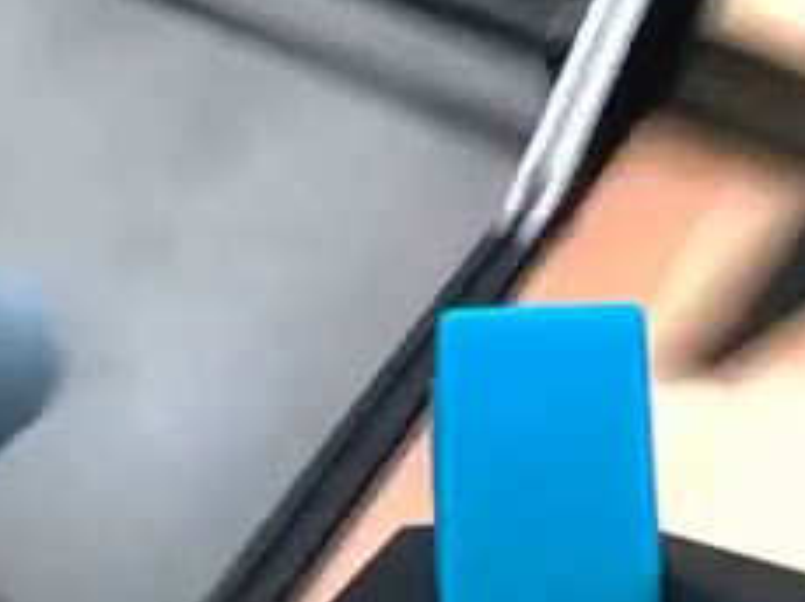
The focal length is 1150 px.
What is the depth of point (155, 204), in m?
1.70
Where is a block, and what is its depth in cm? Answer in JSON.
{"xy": [547, 498], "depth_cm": 8.6}
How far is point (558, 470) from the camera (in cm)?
8.6
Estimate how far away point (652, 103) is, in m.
0.56
